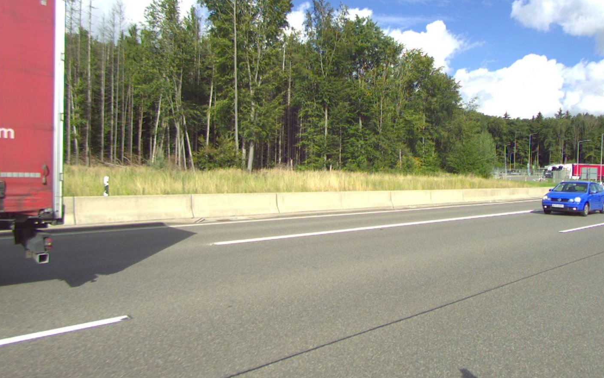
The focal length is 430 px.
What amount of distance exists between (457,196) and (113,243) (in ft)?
67.3

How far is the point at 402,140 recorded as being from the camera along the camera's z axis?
70621 millimetres

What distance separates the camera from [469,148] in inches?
2755

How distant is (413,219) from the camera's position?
49.3 ft

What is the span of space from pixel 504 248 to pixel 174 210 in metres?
9.86

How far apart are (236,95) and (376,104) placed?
27.2 m

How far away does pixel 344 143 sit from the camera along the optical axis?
7177 cm

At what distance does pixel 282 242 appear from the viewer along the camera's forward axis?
376 inches

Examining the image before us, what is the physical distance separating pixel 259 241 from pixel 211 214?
5419 millimetres

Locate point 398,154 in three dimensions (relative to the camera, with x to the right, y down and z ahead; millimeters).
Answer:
(14104, -4934, 62190)

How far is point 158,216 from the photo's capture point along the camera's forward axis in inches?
536

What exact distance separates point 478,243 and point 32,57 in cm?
881

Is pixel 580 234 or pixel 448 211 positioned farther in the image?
pixel 448 211

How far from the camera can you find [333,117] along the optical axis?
190 ft

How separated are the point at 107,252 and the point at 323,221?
7.32 metres

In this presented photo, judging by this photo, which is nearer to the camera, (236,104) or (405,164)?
(236,104)

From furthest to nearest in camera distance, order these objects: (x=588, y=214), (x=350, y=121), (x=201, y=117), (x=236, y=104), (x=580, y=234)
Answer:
(x=350, y=121) → (x=201, y=117) → (x=236, y=104) → (x=588, y=214) → (x=580, y=234)

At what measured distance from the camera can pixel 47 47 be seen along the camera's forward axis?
503 cm

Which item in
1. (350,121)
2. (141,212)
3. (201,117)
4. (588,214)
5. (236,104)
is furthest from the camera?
(350,121)

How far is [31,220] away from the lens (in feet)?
18.0

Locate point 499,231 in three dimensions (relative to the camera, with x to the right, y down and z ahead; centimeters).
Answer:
(551, 113, 1180)

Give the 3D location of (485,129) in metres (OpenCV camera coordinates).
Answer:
(32.07, -9.90, 73.56)

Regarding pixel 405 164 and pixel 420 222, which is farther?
pixel 405 164
